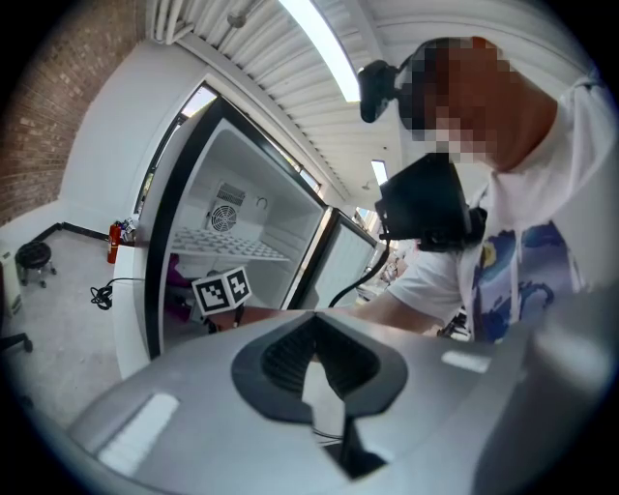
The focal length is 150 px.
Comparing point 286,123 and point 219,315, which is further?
point 286,123

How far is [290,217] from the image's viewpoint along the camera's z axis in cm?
46.4

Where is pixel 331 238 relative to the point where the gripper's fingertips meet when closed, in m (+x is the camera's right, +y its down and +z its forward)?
(0.051, -0.062, 0.315)

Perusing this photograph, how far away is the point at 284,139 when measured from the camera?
2374mm

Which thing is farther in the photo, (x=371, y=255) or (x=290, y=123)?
(x=290, y=123)

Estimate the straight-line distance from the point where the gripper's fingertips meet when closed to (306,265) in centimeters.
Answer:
33.1

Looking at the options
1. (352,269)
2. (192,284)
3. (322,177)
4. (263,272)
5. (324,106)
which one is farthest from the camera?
(322,177)

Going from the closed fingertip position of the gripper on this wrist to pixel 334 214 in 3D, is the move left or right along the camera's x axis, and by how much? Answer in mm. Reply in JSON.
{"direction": "right", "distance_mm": 60}

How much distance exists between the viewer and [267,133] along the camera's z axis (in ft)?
7.55

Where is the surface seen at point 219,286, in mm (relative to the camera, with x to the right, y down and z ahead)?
(-153, 76, 212)

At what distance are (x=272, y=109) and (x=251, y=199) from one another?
242.5 centimetres

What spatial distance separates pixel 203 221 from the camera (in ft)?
1.07

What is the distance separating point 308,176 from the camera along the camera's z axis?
3.50 m

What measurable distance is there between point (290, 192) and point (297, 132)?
8.984 ft

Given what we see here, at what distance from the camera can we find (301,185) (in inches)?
11.69

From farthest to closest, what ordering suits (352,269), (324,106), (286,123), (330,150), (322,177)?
(322,177)
(330,150)
(286,123)
(324,106)
(352,269)

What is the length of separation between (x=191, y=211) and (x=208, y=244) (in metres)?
0.13

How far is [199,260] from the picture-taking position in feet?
1.21

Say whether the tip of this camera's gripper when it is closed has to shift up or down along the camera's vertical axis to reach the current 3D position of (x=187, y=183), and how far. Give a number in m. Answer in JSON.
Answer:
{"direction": "up", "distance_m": 0.120}

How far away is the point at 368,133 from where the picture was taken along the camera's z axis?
5.743 feet

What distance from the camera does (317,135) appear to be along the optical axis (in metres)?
2.31

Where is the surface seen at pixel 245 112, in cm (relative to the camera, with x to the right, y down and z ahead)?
(-108.0, -211.1, 179.4)

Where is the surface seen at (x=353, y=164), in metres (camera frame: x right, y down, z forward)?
(0.881, -1.595, 2.765)

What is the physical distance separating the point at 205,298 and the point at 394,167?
115.51 inches

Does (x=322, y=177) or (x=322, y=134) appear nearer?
(x=322, y=134)

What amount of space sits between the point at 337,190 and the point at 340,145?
1.70 meters

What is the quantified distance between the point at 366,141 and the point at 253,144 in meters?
2.45
